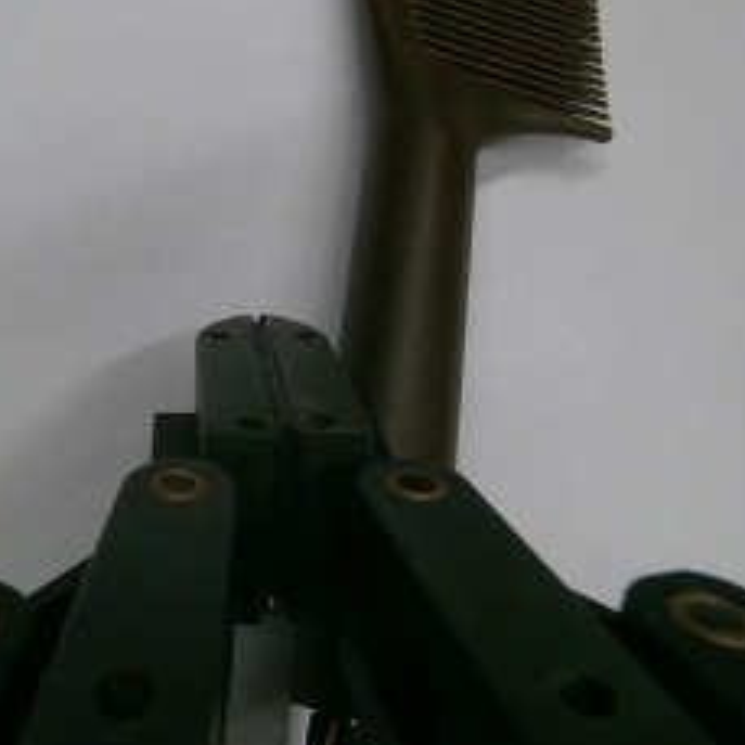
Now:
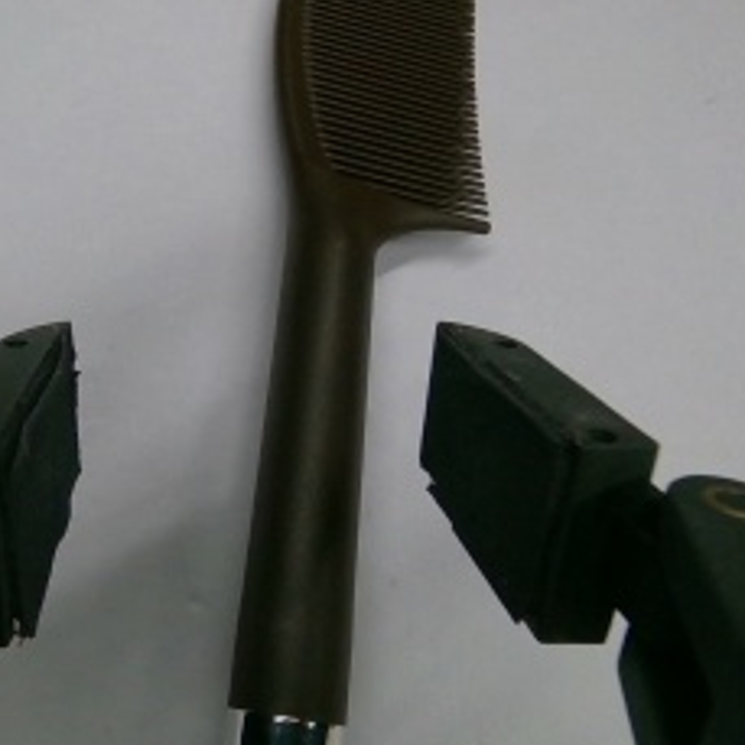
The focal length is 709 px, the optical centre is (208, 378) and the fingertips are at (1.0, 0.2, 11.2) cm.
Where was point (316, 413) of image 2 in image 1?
[409, 345]
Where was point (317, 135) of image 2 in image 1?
[410, 11]
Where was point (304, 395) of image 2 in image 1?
[394, 322]
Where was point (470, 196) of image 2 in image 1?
[591, 97]
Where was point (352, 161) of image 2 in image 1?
[455, 46]
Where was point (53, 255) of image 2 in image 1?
[84, 149]
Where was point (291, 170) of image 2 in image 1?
[375, 49]
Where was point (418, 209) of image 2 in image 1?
[530, 108]
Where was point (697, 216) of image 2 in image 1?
out of view
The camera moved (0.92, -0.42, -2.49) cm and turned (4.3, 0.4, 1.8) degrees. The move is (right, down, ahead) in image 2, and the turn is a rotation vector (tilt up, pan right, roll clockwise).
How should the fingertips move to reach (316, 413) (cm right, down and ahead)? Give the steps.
Same point in image 1: (409, 345)
Lens distortion: small
Corrected for the turn = (409, 345) rotated by (-4.3, -0.4, -1.8) degrees = (403, 392)
Shift in x = 403 - 316 = 87 px
Pixels from centre = 403 - 208 = 195 px
Depth = (focal length * move right - pixels from centre * move ahead) / shift = (709 * 0.92 - 195 * (-2.49)) / 87 = (652.28 - (-485.55)) / 87 = 1137.83 / 87 = 13.1 cm
Right of the camera = (x - centre x) * depth / focal length = (316 - 208) * 13.1 / 709 = 2.0 cm
Down from the camera = (y - centre y) * depth / focal length = (413 - 378) * 13.1 / 709 = 0.6 cm
Offset = (right, down, depth) - fingertips = (2.0, 0.6, 13.1) - (1.0, 0.2, 11.2) = (1.0, 0.4, 1.9) cm
Between the fingers? no
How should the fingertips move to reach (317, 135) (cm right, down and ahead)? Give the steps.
Same point in image 1: (410, 11)
Lens distortion: small
Corrected for the turn = (410, 11) rotated by (-4.3, -0.4, -1.8) degrees = (387, 71)
Shift in x = 387 - 317 = 70 px
Pixels from centre = 387 - 208 = 179 px
Depth = (focal length * move right - pixels from centre * move ahead) / shift = (709 * 0.92 - 179 * (-2.49)) / 70 = (652.28 - (-445.71)) / 70 = 1097.99 / 70 = 15.7 cm
Right of the camera = (x - centre x) * depth / focal length = (317 - 208) * 15.7 / 709 = 2.4 cm
Down from the camera = (y - centre y) * depth / focal length = (135 - 378) * 15.7 / 709 = -5.4 cm
Offset = (right, down, depth) - fingertips = (2.4, -5.4, 15.7) - (1.0, 0.2, 11.2) = (1.4, -5.6, 4.5) cm
Between the fingers? no
